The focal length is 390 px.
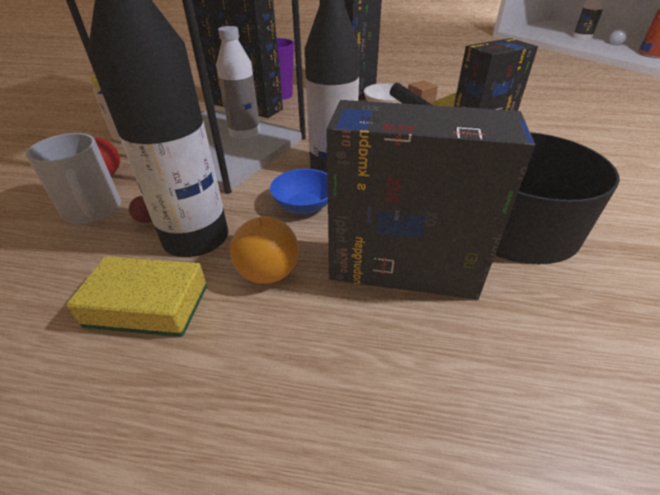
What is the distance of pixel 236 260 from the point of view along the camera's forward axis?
0.424 m

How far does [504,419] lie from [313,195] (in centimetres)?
38.4

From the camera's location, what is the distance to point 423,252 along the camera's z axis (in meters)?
0.406

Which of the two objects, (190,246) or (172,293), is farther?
(190,246)

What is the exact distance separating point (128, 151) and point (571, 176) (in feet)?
1.817

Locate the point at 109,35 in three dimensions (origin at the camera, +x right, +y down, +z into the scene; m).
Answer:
(-0.190, -0.182, 0.336)

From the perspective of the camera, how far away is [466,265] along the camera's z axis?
16.00 inches

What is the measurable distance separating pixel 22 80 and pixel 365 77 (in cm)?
88.7

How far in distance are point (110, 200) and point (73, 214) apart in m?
0.049

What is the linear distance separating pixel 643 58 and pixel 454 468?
123.4 cm

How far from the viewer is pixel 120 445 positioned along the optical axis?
12.70 inches

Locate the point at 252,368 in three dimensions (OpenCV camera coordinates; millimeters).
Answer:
(-75, 116, 375)

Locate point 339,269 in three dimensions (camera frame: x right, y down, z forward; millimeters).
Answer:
(11, 25, 447)

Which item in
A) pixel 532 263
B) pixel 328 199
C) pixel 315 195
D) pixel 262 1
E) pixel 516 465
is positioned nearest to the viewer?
pixel 516 465

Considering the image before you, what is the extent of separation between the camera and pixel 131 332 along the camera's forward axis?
16.01 inches

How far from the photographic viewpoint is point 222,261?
488mm

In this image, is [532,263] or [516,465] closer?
[516,465]

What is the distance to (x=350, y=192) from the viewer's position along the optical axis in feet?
1.232

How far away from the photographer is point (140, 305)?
0.386 meters

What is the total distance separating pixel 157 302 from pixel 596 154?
21.52 inches

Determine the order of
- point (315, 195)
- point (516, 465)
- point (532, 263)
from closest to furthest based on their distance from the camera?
point (516, 465), point (532, 263), point (315, 195)

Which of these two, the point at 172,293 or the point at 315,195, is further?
the point at 315,195

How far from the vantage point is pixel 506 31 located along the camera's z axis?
4.153 ft
